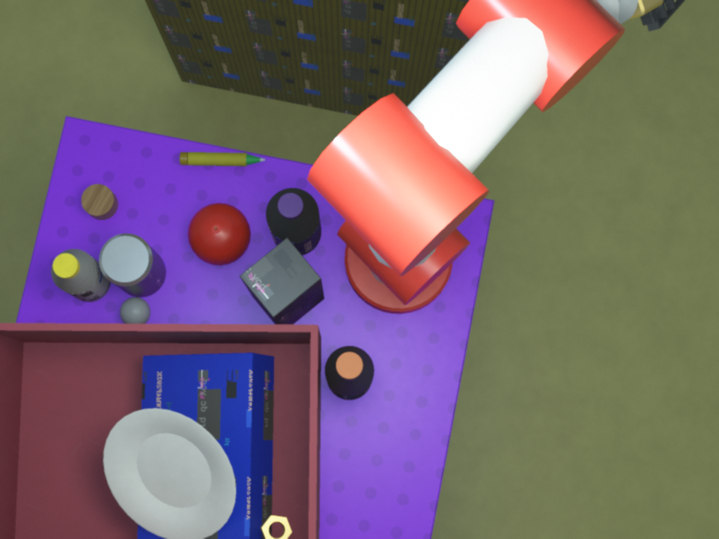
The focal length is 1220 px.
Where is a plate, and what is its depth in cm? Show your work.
Position in the image: (169, 474)
Opposite edges: (117, 422), (221, 526)
Size in pixels = sqrt((221 - 117)^2 + (526 - 422)^2) = 147 px
Physical size ≈ 17.6 cm
Depth = focal length * physical size / size in pixels = 1220 * 17.6 / 147 = 146.1 cm
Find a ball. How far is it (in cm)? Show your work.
Position in the image: (135, 311)
Opposite edges: (120, 310), (150, 310)
Size in pixels = 150 - 120 = 30 px
Physical size ≈ 3.8 cm
Depth = focal length * physical size / size in pixels = 1220 * 3.8 / 30 = 154.5 cm
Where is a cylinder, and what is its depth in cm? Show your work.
Position in the image: (99, 201)
Opposite edges: (86, 188), (113, 215)
Size in pixels = sqrt((113 - 86)^2 + (215 - 188)^2) = 38 px
Physical size ≈ 4.9 cm
Depth = focal length * physical size / size in pixels = 1220 * 4.9 / 38 = 157.3 cm
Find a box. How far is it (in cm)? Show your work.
Position in the image: (284, 284)
Opposite edges: (260, 305), (309, 264)
Size in pixels = sqrt((309 - 260)^2 + (305 - 264)^2) = 64 px
Physical size ≈ 7.4 cm
Depth = focal length * physical size / size in pixels = 1220 * 7.4 / 64 = 141.1 cm
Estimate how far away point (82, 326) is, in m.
1.446
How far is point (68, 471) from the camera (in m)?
1.586
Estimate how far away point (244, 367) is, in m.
1.497
